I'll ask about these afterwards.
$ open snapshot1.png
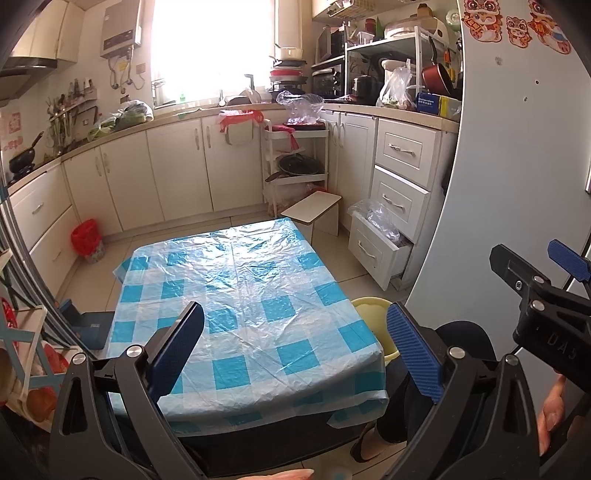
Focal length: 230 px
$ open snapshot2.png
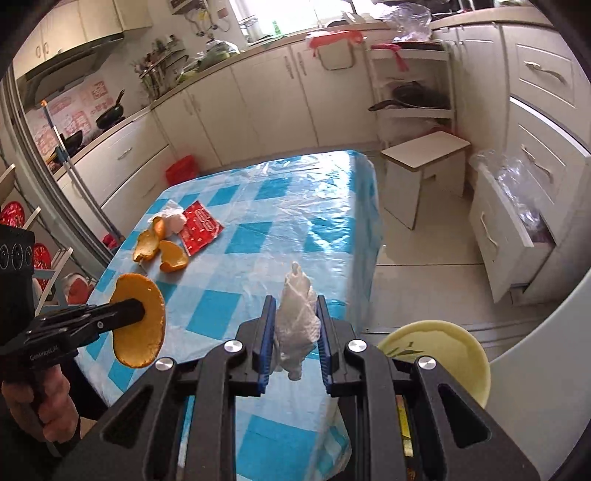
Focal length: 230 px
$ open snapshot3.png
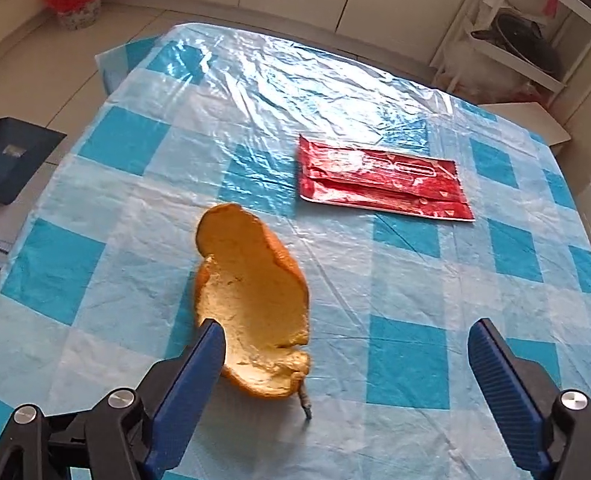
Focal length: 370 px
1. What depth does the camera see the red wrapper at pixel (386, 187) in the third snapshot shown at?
11.2 inches
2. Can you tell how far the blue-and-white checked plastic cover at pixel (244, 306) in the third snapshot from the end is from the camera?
16.8 inches
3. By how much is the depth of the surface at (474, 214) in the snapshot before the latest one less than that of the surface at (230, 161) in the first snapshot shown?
32.4 inches
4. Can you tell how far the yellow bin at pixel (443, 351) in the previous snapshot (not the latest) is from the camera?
12.7 inches
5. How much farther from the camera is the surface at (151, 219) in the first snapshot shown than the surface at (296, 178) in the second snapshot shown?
40.7 inches
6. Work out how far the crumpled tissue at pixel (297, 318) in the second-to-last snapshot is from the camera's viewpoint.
3.6 inches
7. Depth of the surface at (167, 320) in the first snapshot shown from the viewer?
15.1 inches
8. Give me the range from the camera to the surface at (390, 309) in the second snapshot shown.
23.7 inches
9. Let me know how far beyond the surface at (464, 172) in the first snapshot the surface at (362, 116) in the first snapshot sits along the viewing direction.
20.5 inches
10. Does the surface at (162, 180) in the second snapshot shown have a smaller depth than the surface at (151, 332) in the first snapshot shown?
no
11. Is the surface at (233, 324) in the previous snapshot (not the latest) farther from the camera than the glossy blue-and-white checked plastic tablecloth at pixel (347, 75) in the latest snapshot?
no
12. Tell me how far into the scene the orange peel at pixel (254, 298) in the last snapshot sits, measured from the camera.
7.9 inches
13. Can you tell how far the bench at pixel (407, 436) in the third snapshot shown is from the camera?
7.2 inches
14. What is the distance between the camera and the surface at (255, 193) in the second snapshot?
14.8 inches
